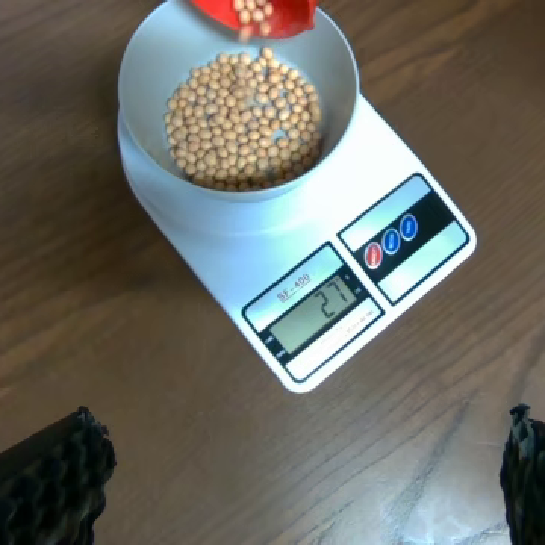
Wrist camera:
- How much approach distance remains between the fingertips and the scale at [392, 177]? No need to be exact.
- About 0.23 m
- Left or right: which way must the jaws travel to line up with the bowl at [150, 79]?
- Left
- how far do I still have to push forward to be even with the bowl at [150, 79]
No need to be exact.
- About 0.21 m
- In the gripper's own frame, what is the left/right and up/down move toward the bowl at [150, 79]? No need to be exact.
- 0.09 m to the left, 0.05 m up
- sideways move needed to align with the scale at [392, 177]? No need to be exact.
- 0.05 m to the right
